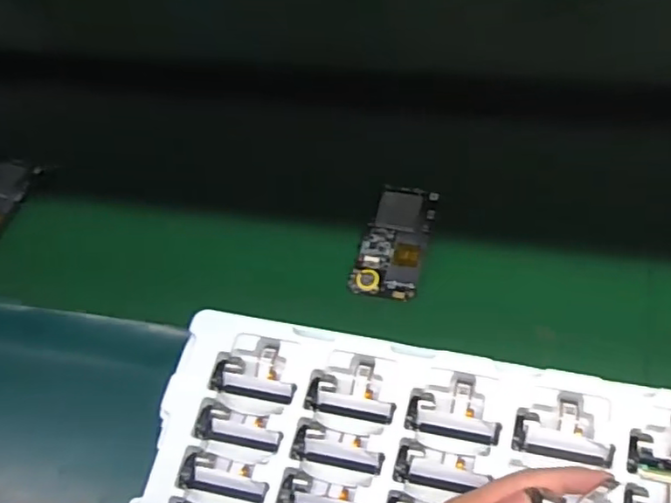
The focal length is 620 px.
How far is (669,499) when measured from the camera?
0.38 meters

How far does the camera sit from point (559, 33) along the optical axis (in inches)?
31.21

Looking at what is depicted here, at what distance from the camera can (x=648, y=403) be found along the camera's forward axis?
398 millimetres

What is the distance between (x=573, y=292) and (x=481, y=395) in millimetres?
176

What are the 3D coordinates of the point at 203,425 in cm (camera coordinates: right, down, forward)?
(-9.8, 13.5, 45.7)

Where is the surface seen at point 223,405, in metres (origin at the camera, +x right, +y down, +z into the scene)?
(-0.084, 0.122, 0.467)

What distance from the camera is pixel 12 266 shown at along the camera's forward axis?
70.2 centimetres

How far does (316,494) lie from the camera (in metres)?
0.42

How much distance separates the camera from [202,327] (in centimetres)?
48.6

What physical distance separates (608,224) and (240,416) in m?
0.39

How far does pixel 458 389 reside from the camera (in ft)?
1.44

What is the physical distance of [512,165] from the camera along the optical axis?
65.6 centimetres

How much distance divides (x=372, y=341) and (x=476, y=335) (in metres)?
0.12

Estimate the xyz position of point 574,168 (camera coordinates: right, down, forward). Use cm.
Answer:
(24.8, -7.9, 63.4)

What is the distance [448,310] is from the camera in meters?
0.56

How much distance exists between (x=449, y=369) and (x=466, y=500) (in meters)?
0.13

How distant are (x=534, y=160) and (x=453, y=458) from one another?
14.15 inches
